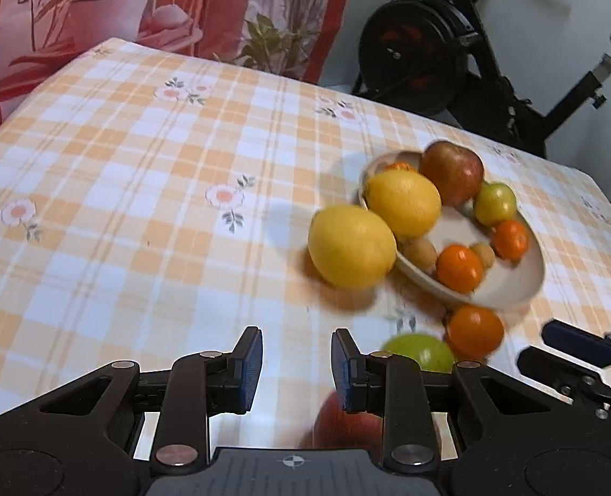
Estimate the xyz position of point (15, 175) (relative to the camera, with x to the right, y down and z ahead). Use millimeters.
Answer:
(-242, -60, 267)

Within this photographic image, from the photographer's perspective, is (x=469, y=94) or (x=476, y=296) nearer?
(x=476, y=296)

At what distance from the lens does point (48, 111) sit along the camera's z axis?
33.3 cm

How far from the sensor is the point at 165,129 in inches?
14.05

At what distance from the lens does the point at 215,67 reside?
48.3cm

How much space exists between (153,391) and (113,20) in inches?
23.87

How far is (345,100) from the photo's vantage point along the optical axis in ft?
1.664

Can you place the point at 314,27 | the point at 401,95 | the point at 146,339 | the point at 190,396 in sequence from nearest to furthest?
the point at 190,396, the point at 146,339, the point at 314,27, the point at 401,95

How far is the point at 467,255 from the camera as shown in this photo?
291 millimetres

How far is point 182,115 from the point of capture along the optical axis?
1.251ft

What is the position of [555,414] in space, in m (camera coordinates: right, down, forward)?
(0.051, 0.034, 0.065)

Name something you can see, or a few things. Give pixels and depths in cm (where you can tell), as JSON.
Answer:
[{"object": "exercise bike", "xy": [489, 56], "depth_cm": 113.6}, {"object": "dark red apple", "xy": [346, 420]}, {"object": "green apple", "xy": [420, 354]}, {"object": "yellow citrus", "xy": [351, 246], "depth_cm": 25.1}, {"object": "beige plate", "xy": [525, 286], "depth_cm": 32.4}, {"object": "table", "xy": [115, 201], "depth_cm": 28.1}]

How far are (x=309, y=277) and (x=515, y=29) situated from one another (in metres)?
1.529

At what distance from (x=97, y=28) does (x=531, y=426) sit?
2.146 feet

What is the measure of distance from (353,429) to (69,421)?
0.129 meters

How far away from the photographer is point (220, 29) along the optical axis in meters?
0.706

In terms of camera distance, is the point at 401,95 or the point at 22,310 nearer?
the point at 22,310

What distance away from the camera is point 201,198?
30.9 centimetres
